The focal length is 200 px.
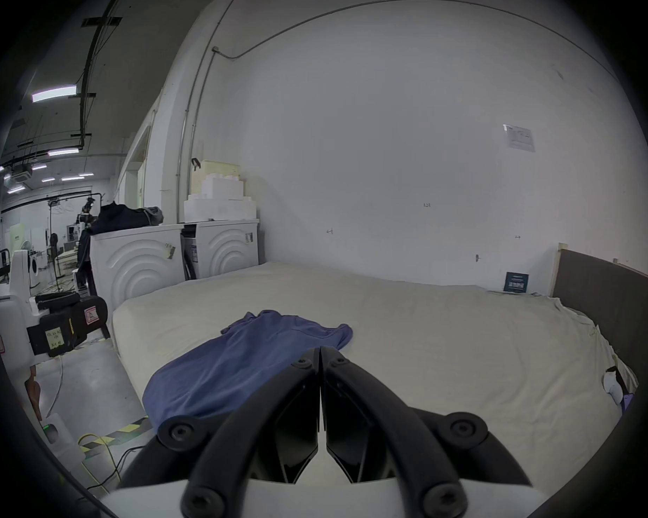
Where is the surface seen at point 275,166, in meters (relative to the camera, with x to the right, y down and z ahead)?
(-0.407, -0.774, 1.520)

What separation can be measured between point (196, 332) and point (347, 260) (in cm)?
103.8

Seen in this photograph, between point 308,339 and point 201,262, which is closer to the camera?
point 308,339

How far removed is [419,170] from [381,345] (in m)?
1.03

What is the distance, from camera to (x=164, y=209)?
4.852 ft

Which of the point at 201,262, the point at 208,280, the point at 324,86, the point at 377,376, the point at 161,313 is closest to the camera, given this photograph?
the point at 377,376

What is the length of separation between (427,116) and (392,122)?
23.7 cm

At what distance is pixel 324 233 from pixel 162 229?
1.05 meters

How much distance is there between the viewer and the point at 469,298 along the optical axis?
0.80 meters

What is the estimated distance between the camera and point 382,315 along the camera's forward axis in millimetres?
673

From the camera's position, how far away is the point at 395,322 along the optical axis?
0.63 meters

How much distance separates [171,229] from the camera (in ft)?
2.95

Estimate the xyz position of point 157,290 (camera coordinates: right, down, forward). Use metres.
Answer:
(-0.921, 0.167, 0.841)

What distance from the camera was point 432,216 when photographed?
1054 millimetres

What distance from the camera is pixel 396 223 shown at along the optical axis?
116.3cm

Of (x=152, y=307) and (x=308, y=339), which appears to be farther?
(x=152, y=307)

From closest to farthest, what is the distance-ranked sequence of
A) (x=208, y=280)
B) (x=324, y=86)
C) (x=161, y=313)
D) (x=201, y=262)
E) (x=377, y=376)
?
(x=377, y=376) < (x=161, y=313) < (x=208, y=280) < (x=201, y=262) < (x=324, y=86)

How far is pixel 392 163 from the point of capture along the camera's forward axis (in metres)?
1.11

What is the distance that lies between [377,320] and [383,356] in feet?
0.64

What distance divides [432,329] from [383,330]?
170 millimetres

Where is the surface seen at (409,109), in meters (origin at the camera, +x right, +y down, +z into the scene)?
(0.549, -0.969, 0.973)

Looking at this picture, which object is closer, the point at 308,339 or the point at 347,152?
the point at 308,339

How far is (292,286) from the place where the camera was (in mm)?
973
